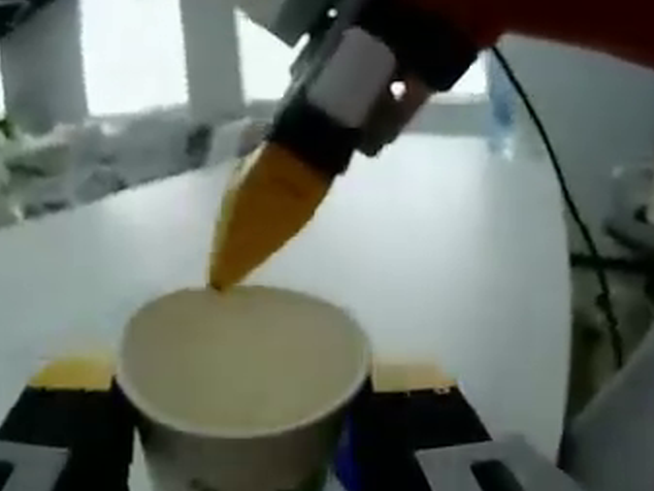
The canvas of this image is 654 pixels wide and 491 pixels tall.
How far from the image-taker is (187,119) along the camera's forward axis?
8.211ft

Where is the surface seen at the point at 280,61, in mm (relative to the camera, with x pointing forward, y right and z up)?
(2704, -299, 1300)

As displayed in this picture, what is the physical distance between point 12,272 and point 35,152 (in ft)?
8.66

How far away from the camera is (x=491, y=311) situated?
1.684 ft

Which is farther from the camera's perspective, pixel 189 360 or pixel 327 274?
pixel 327 274

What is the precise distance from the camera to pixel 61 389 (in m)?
0.08

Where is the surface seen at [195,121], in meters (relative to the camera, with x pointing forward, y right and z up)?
(2.602, -0.885, 0.840)

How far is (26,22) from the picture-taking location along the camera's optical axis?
404.6 cm

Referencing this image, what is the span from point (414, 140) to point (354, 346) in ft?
5.87

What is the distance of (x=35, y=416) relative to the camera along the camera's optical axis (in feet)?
0.21

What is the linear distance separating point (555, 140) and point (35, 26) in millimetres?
6032

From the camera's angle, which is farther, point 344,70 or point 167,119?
point 167,119

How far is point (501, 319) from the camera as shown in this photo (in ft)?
1.61

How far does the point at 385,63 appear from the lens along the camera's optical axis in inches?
5.00

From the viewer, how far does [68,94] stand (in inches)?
158.97

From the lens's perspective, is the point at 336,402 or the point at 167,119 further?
the point at 167,119

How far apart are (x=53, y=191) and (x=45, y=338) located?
248.2 cm

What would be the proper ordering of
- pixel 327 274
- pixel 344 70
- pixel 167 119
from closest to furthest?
pixel 344 70
pixel 327 274
pixel 167 119

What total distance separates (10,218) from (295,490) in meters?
3.27

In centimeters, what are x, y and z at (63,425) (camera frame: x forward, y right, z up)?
(6.4, -4.9, -3.9)

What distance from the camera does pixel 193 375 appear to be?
0.09 metres

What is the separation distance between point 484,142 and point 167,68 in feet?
9.22

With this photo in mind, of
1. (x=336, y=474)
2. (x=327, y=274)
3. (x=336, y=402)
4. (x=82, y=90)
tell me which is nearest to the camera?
(x=336, y=402)
